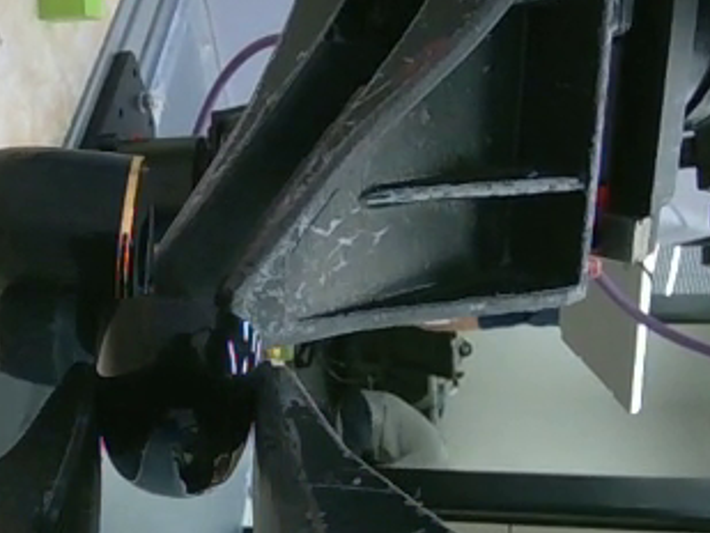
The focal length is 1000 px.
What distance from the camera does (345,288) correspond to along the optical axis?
0.182 m

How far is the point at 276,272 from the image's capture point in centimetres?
16.6

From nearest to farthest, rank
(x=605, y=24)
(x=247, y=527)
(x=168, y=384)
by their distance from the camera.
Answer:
(x=168, y=384), (x=605, y=24), (x=247, y=527)

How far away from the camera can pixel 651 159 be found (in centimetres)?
21.1

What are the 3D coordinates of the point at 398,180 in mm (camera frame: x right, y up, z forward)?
(7, 16, 187)

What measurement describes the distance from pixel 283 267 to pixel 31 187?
0.053 m

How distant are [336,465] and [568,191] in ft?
0.361

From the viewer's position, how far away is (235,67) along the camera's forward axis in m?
0.825

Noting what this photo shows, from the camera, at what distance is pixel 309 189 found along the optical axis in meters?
0.170

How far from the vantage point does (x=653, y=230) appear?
0.718 feet

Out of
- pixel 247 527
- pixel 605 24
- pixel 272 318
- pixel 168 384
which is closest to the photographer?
pixel 168 384

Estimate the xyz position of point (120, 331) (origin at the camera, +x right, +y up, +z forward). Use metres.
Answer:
(-0.029, -0.008, 0.121)

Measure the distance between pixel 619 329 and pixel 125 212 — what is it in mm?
1133

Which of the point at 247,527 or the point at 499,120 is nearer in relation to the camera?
the point at 499,120

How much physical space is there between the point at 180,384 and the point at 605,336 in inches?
45.73

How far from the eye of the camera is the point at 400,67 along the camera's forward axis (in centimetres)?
17.9

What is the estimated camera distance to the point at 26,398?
1.504 feet

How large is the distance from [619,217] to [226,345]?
114 millimetres

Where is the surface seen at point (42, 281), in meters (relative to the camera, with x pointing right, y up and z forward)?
(-0.041, -0.002, 0.124)

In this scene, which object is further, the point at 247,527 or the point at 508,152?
the point at 247,527

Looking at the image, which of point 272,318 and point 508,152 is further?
point 508,152

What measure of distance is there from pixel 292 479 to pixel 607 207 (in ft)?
0.434

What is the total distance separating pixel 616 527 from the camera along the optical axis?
4330 mm
